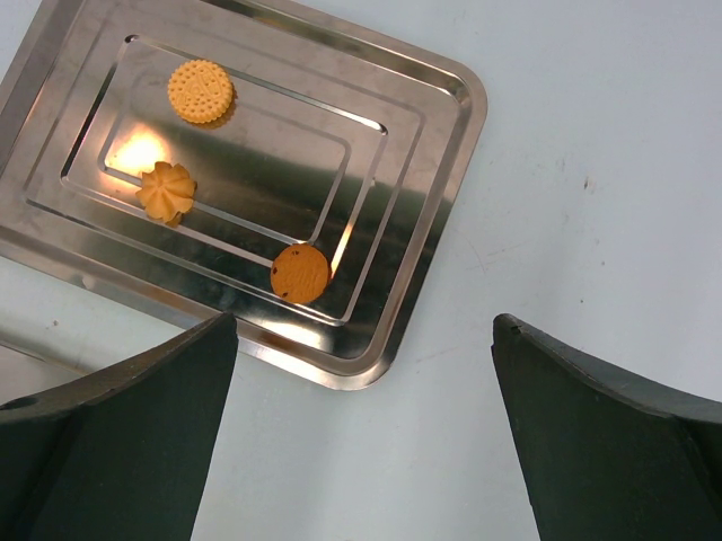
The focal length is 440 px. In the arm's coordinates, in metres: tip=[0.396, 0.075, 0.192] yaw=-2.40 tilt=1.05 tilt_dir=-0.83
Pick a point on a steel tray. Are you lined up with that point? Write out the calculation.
Steel tray: pixel (429, 225)
Where the gripper would land if it went straight down: (363, 334)
Gap right in the picture ≈ 0.049 m
Gap up in the picture ≈ 0.079 m
Picture right, in the arm's axes = (cos(yaw), sin(yaw)) = (cos(-2.40), sin(-2.40)) = (-0.737, -0.675)
Picture up, in the arm's axes = (-sin(yaw), cos(yaw)) = (0.675, -0.737)
Move = gap right × picture right + gap up × picture up = 0.049 × (-0.737, -0.675) + 0.079 × (0.675, -0.737) = (0.017, -0.091) m
Target = tip + move = (0.396, 0.075) + (0.017, -0.091) = (0.413, -0.016) m
Length of the move = √(0.017² + (-0.091)²) = 0.093 m
Lined up (within 0.02 m)? 0.093 ≥ 0.02, so no
